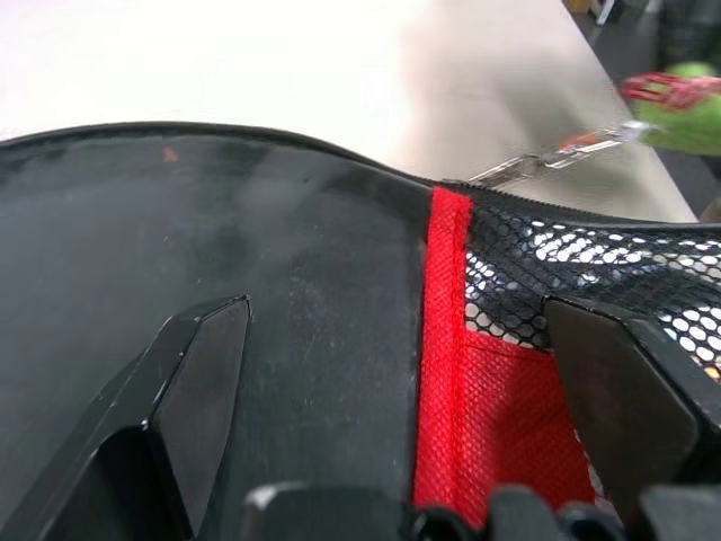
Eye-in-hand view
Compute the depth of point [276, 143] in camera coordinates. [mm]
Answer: 145 millimetres
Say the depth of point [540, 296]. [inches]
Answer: 4.4 inches
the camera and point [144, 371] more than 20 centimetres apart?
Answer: No
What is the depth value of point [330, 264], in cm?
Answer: 12.3 centimetres
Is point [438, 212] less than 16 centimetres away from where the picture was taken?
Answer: Yes
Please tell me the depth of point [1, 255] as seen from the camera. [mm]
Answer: 116 millimetres
